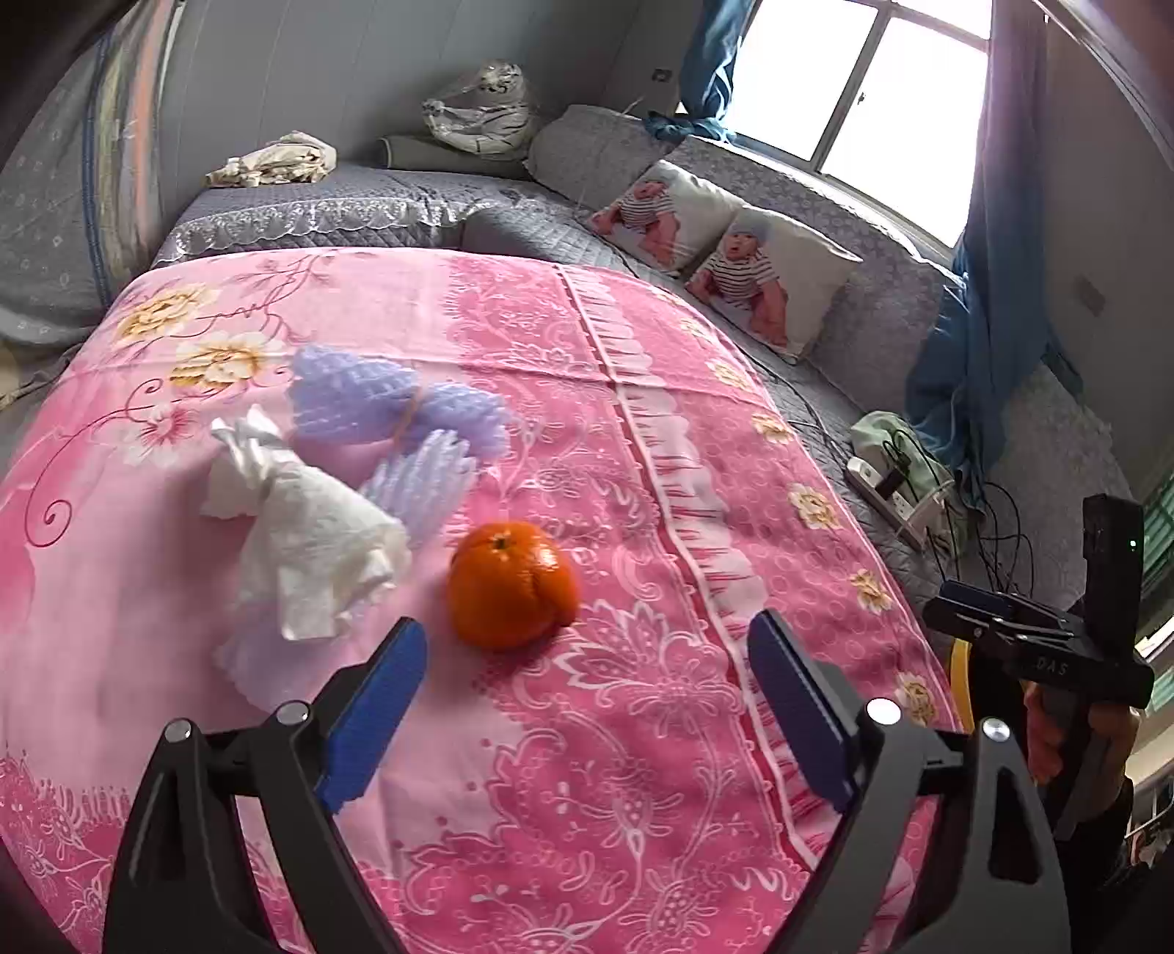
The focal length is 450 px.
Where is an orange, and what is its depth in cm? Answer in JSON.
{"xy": [511, 584], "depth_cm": 17.7}
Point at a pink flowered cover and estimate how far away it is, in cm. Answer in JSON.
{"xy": [661, 771], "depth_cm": 16.8}
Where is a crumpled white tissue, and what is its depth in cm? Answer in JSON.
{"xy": [309, 544], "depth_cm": 12.0}
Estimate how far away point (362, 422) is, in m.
0.209
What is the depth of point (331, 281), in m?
0.339
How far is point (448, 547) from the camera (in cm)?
21.7
